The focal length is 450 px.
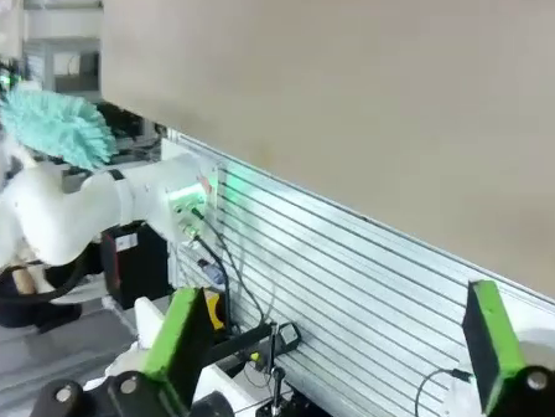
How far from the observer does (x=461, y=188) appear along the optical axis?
0.396 meters

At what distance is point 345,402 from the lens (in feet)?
2.605

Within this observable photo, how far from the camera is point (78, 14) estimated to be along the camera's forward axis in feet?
8.925

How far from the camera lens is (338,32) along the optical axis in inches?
18.10

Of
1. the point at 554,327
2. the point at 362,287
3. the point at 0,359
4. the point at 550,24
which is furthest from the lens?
the point at 0,359

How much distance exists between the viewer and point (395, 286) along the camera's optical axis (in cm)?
65.2

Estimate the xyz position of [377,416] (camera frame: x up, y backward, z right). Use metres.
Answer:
(-0.378, -0.737, 0.172)

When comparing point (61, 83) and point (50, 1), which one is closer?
point (61, 83)

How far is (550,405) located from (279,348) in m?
0.817

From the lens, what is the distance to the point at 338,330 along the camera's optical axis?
76.6cm

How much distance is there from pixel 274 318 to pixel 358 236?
1.019 ft

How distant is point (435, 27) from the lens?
0.376m

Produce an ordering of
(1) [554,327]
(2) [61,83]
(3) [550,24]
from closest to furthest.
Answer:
(3) [550,24], (1) [554,327], (2) [61,83]

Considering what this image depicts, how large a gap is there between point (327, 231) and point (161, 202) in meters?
0.378

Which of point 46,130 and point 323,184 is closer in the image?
point 323,184

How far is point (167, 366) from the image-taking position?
107mm

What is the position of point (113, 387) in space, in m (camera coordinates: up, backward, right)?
(-0.043, -0.097, -0.040)

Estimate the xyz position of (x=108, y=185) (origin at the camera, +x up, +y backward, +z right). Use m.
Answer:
(0.042, -0.849, -0.337)

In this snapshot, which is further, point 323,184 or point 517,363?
point 323,184

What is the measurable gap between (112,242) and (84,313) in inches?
69.48

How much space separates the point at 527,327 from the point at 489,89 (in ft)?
1.049

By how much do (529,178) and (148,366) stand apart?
35.0cm

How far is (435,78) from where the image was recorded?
38.9 centimetres
